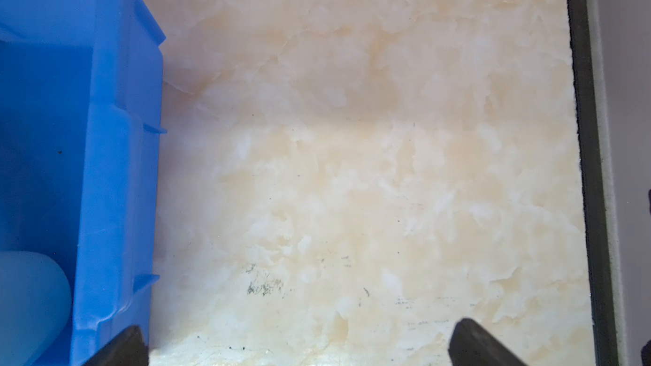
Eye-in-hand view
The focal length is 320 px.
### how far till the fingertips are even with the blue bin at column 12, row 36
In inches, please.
About 7.1 inches along the axis.

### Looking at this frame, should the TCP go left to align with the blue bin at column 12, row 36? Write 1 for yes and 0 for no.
1

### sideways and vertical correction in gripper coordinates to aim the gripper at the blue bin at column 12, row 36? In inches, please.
Shift 8.0 inches left and 2.3 inches up.

